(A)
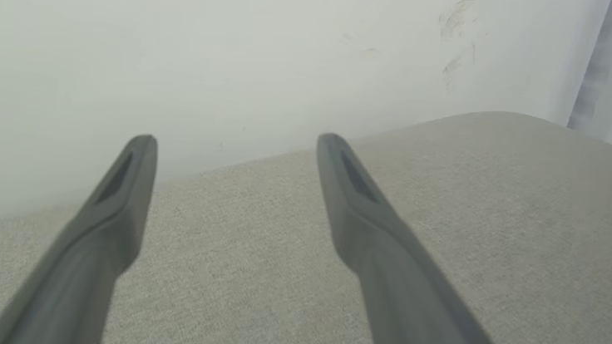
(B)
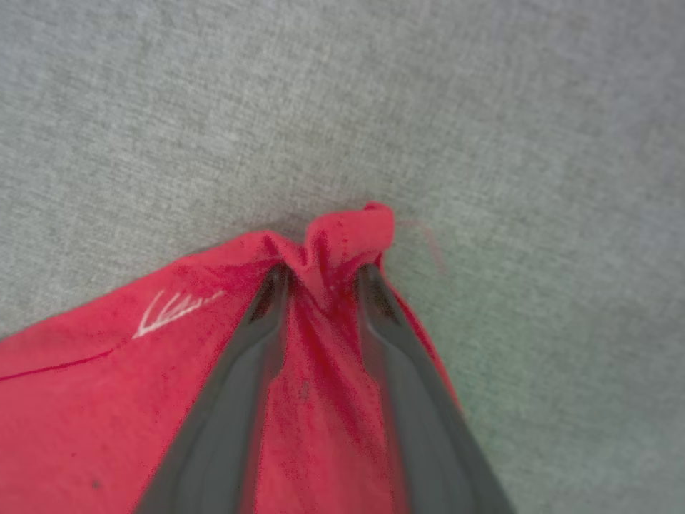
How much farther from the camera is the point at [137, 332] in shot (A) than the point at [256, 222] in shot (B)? 6.7 in
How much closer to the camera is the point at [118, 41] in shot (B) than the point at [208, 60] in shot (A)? 18.2 in
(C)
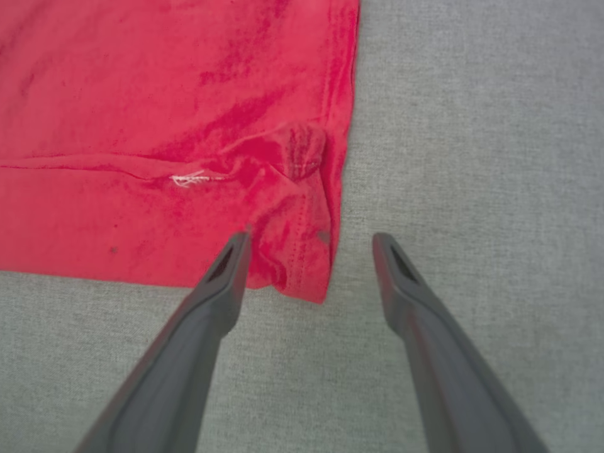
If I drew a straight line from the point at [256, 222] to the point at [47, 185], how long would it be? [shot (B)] about 1.9 in
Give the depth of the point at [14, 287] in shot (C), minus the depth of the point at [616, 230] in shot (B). 3.0 in
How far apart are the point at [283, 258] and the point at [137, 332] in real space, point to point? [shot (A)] about 4.5 in
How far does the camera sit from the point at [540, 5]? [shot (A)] about 33.5 in
